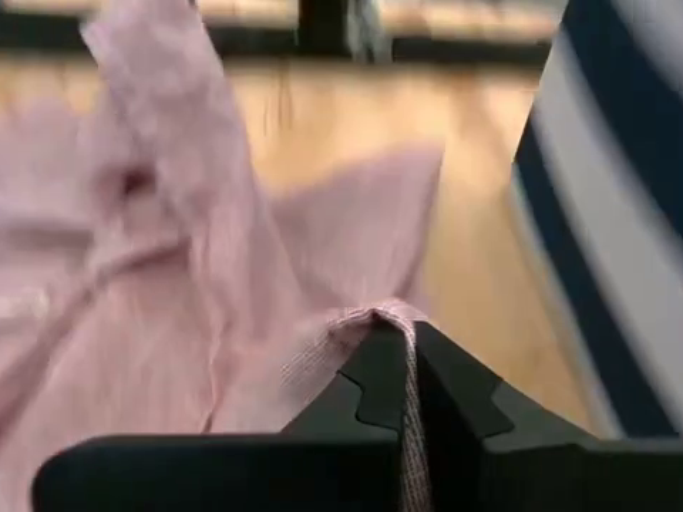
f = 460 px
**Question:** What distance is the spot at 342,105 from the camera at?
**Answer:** 0.519 metres

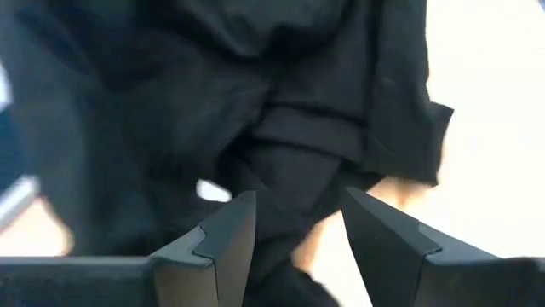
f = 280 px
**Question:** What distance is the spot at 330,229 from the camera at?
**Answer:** 0.198 metres

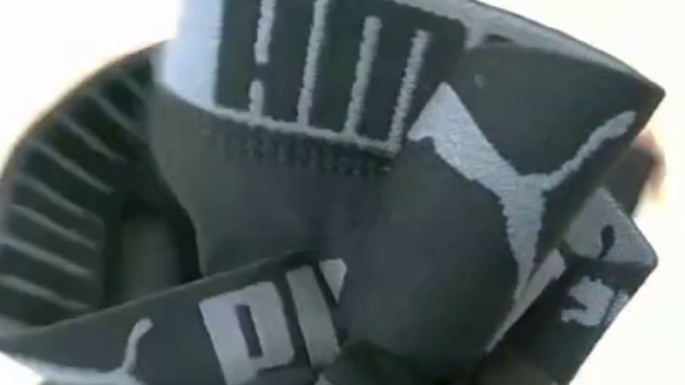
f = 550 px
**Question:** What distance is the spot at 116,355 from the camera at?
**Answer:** 0.100 metres

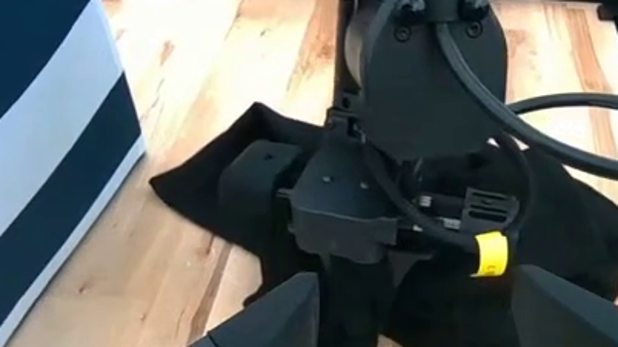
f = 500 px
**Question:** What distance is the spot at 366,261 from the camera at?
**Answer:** 0.266 metres

